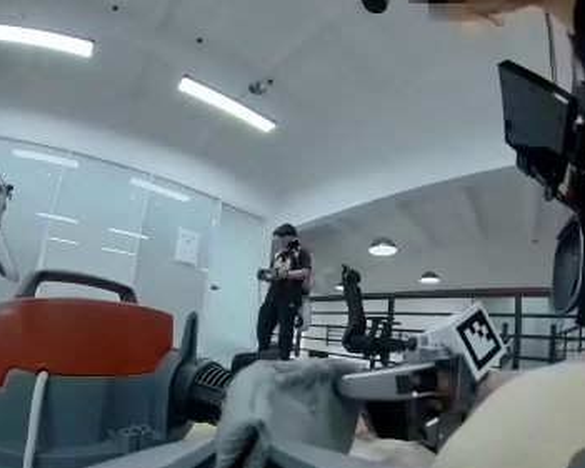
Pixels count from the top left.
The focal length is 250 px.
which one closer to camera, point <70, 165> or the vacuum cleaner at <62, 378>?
the vacuum cleaner at <62, 378>
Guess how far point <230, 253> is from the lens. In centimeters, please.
around 390.1 centimeters
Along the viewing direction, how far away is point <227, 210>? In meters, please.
around 4.041 meters
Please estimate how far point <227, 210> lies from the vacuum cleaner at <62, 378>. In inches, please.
around 159.4 inches
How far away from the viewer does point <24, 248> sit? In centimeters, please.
around 188.1 centimeters
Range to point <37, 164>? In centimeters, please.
around 219.3 centimeters
